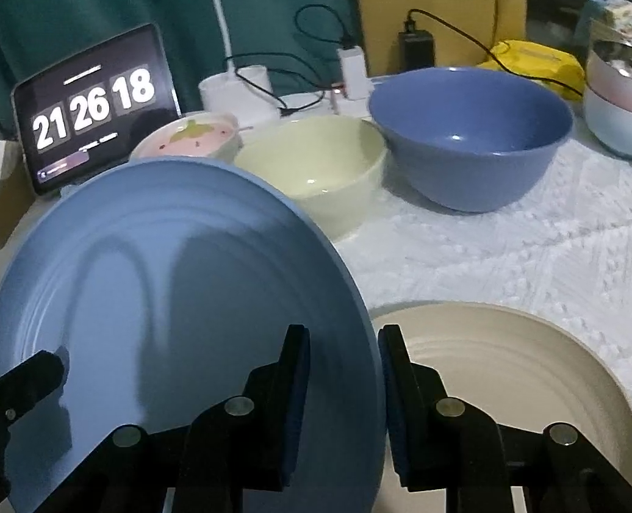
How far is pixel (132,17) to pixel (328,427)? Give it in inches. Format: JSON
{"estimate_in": 23}
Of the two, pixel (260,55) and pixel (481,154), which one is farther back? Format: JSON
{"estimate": "pixel (260,55)"}
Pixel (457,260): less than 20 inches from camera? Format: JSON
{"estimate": true}
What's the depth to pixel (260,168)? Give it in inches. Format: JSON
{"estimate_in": 12}
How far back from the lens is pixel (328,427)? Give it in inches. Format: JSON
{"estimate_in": 4}
